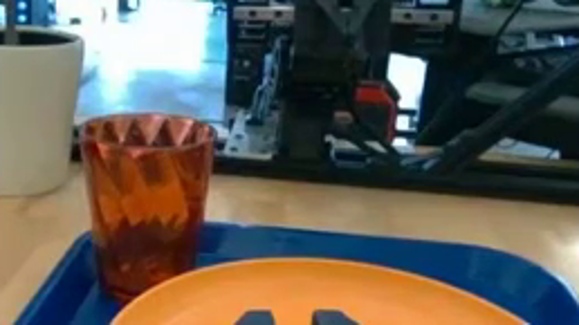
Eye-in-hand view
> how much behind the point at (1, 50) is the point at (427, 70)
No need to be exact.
42 centimeters
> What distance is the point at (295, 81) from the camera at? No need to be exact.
75 centimeters
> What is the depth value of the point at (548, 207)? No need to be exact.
75 centimeters
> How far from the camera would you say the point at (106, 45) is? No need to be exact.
487 centimeters
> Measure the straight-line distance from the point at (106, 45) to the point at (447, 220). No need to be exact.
448 centimeters
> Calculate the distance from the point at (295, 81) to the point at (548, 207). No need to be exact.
28 centimeters
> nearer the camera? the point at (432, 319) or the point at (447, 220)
The point at (432, 319)
